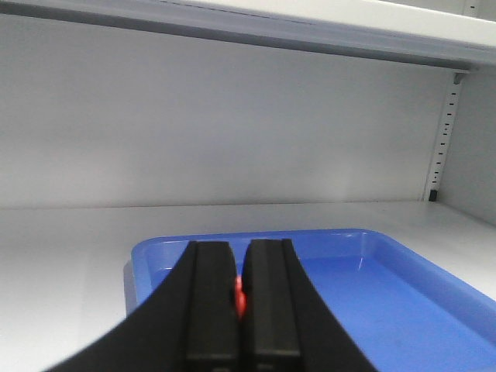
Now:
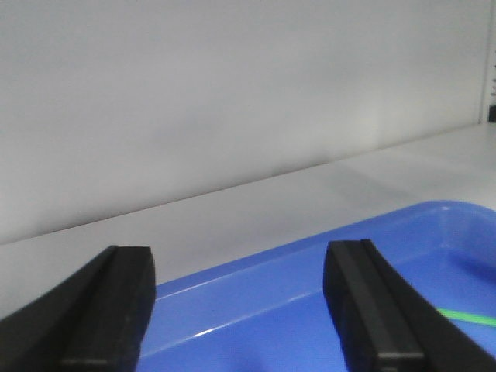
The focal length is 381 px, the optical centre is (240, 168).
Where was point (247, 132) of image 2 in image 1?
[257, 167]
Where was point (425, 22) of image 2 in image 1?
[389, 123]
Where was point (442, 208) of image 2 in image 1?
[362, 233]
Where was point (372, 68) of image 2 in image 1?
[348, 145]
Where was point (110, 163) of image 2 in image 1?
[166, 166]
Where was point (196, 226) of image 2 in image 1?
[213, 218]
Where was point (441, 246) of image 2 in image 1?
[358, 254]
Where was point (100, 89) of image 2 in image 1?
[174, 119]
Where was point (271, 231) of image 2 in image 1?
[260, 229]
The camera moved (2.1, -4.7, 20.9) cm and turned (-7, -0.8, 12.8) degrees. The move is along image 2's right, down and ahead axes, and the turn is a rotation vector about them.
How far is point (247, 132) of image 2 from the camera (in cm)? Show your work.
Same point in image 1: (257, 167)
Lens distortion: small
Corrected for the turn = (257, 167) rotated by (7, 0.8, -12.8) degrees = (257, 116)
Parallax in y = 116 - 132 = -16 px
Pixels from centre = 116 - 168 = -52 px
Depth = (focal length × move down - pixels from centre × move ahead) / parallax = (381 × (-4.7) - (-52) × 20.9) / (-16) = (-1790.7 - (-1086.8)) / (-16) = -703.9 / (-16) = 44.0 cm
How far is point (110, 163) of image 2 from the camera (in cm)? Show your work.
Same point in image 1: (166, 166)
Lens distortion: small
Corrected for the turn = (166, 166) rotated by (7, 0.8, -12.8) degrees = (167, 136)
Parallax in x = 167 - 110 = 57 px
Pixels from centre = 167 - 240 = -73 px
Depth = (focal length × move right - pixels from centre × move ahead) / parallax = (381 × 2.1 - (-73) × 20.9) / 57 = (800.1 - (-1525.7)) / 57 = 2325.8 / 57 = 40.8 cm
